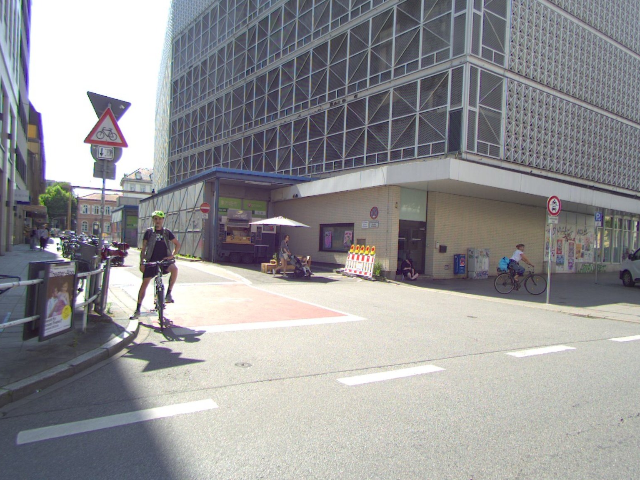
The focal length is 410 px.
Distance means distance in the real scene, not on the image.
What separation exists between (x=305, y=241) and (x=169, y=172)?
26.1 metres

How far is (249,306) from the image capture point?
363 inches

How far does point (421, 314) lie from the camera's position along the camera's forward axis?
918cm

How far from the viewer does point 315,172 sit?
1024 inches

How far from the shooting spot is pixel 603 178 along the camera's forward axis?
26.2 meters

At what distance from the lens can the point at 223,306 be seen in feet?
29.9

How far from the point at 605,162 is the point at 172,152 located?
3721 centimetres

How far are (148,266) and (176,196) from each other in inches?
886

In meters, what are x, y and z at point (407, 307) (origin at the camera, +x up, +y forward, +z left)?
(-1.57, 10.07, -2.10)

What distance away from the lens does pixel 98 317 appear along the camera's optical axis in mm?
7069

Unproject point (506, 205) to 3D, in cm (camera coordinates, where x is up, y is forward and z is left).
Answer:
(175, 2248, -980)

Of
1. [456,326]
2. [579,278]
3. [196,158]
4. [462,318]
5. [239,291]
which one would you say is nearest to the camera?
[456,326]

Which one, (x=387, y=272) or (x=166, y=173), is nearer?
(x=387, y=272)

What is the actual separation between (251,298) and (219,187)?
616 inches

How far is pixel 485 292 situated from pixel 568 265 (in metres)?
15.2

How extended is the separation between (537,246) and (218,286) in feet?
64.0

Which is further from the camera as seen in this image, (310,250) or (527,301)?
(310,250)

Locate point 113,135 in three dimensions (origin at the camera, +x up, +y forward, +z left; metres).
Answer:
(1.97, 7.82, 4.05)

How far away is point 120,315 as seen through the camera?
7.24 m

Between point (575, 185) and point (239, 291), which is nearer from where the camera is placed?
point (239, 291)

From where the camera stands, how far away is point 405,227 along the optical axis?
19093 millimetres

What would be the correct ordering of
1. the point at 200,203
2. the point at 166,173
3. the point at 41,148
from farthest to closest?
the point at 41,148 > the point at 166,173 > the point at 200,203

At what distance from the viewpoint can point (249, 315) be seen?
27.1 feet
